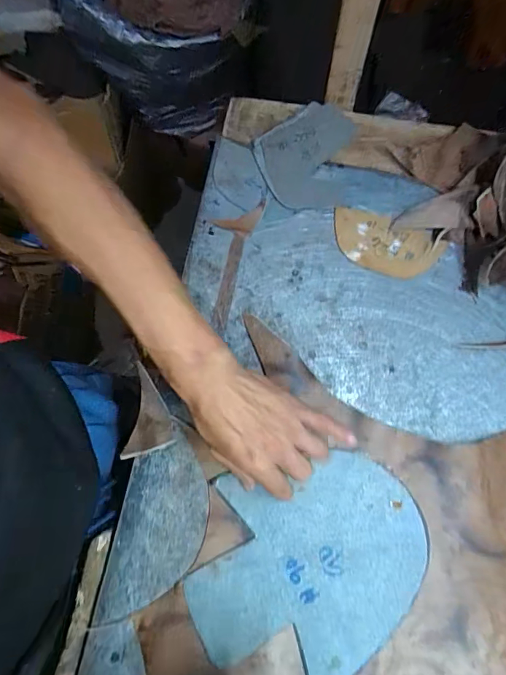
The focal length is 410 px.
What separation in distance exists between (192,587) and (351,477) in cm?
18.2

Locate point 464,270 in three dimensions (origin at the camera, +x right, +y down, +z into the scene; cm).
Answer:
(24.3, -7.7, 47.4)

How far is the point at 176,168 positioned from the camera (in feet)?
4.538

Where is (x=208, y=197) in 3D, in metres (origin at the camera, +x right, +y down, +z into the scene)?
(-0.053, -0.169, 0.496)

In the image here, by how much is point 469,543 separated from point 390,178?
40.7 centimetres

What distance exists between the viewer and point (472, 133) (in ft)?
1.679

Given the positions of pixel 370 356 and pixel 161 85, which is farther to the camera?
pixel 161 85

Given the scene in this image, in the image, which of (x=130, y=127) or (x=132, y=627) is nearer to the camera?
(x=132, y=627)

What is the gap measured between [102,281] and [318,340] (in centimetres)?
24.1

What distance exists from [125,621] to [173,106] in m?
1.184

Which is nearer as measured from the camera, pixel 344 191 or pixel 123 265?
pixel 123 265

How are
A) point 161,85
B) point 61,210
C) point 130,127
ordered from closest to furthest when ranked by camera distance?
point 61,210 < point 161,85 < point 130,127

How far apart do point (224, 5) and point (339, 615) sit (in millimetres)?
1254

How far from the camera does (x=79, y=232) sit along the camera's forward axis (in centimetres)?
29.5

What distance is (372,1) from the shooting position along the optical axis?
1.378 feet

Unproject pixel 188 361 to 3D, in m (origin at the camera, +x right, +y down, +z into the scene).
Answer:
(-0.051, 0.019, 0.328)

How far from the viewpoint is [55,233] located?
0.957 ft

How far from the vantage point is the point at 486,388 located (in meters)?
0.440

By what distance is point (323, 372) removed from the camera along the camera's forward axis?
445 millimetres

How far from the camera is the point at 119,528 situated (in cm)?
39.8

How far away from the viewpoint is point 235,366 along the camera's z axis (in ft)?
1.131

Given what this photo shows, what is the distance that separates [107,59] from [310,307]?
0.994m

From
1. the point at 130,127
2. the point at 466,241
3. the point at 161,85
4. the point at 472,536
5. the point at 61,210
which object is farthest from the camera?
the point at 130,127
